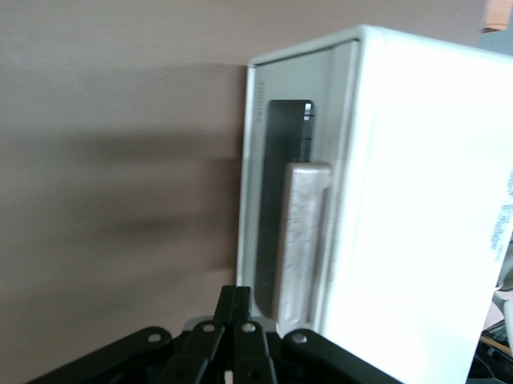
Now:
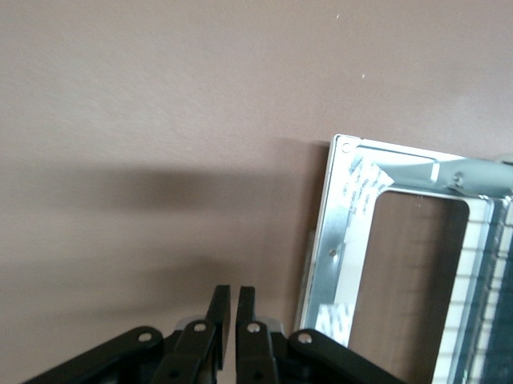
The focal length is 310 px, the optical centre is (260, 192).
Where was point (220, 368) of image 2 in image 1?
on the gripper
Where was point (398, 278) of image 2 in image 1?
[195, 169]
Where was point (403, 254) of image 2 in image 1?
[196, 148]
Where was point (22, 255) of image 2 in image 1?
out of view
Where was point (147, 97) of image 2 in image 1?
out of view
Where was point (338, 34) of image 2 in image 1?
out of view
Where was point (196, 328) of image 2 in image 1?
on the gripper
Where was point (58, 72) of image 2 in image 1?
out of view
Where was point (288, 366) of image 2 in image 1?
on the gripper
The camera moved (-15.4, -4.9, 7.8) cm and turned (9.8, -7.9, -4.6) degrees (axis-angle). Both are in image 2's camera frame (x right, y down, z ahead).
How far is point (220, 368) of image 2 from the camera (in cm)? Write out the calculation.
Match in image 1: it moves with the camera, so can't triangulate
Depth by eye ≈ 12.5 cm
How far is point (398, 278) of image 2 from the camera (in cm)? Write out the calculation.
Match in image 1: (195, 169)
Lens distortion: small
Without the rotation = (195, 169) rotated by (-9.8, 7.9, 4.6) degrees = (239, 219)
Shift in x = 239 − 398 = -159 px
Pixels from centre = 239 − 260 = -21 px
Depth = (focal length × move right − pixels from centre × move ahead) / shift = (310 × (-15.4) − (-21) × 7.8) / (-159) = (-4774 − (-163.8)) / (-159) = -4610.2 / (-159) = 29.0 cm
